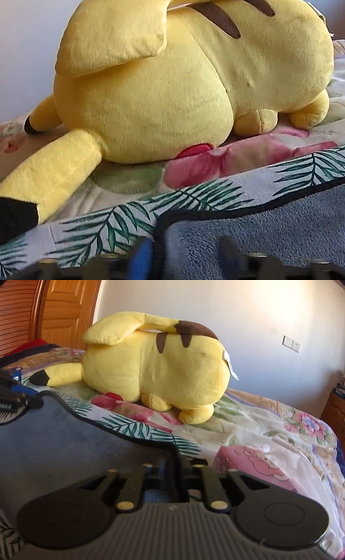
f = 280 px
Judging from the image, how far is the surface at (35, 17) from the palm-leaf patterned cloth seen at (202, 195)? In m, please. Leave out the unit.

1.261

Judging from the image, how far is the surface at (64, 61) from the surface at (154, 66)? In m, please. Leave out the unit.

0.091

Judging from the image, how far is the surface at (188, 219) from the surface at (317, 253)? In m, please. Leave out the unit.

0.100

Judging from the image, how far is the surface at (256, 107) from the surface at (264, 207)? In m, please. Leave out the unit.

0.165

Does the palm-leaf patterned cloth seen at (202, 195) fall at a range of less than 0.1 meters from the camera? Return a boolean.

False

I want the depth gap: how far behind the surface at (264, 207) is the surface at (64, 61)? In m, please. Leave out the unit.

0.057

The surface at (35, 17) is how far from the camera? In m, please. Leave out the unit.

1.109

